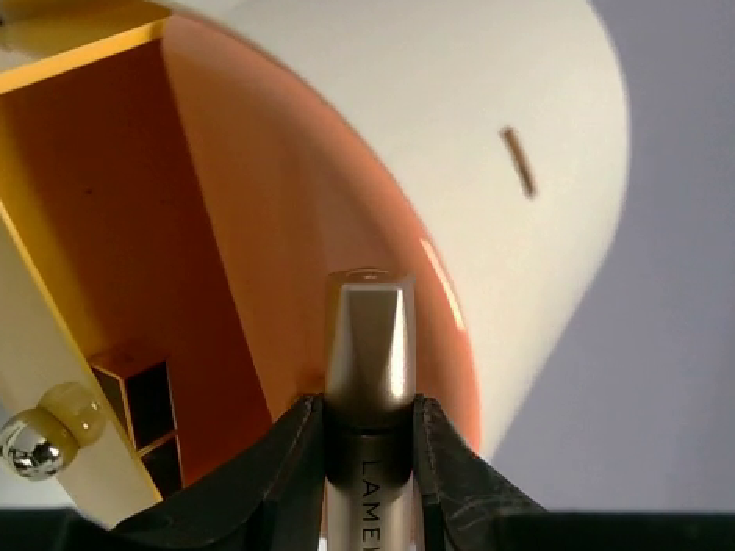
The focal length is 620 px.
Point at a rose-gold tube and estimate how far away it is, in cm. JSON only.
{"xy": [369, 387], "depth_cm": 13.2}
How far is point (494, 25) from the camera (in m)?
0.19
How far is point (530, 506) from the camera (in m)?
0.08
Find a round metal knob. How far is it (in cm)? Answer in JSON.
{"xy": [36, 443], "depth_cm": 18.7}
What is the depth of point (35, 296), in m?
0.15
